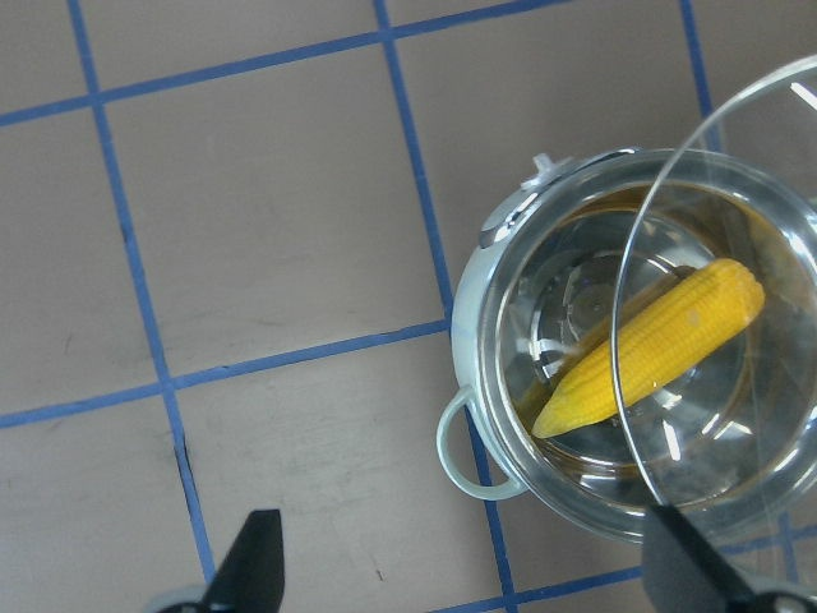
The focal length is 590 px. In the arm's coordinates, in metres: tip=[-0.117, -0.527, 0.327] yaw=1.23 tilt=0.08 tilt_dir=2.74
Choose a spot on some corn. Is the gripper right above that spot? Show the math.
Corn: pixel (716, 300)
Spot straight below the gripper: (425, 367)
Error right in the image ~ 0.190 m
Error up in the image ~ 0.055 m
Image right, in the arm's axes = (cos(yaw), sin(yaw)) = (cos(1.23), sin(1.23)) = (0.334, 0.942)
Image up, in the arm's axes = (-sin(yaw), cos(yaw)) = (-0.942, 0.334)
Move = error right * image right + error up * image up = 0.190 * (0.334, 0.942) + 0.055 * (-0.942, 0.334) = (0.012, 0.197) m
Goal = tip + move = (-0.117, -0.527) + (0.012, 0.197) = (-0.105, -0.330) m
Length of the move = sqrt(0.012**2 + 0.197**2) = 0.197 m
Lined up (within 0.02 m)? 0.197 >= 0.02, so no
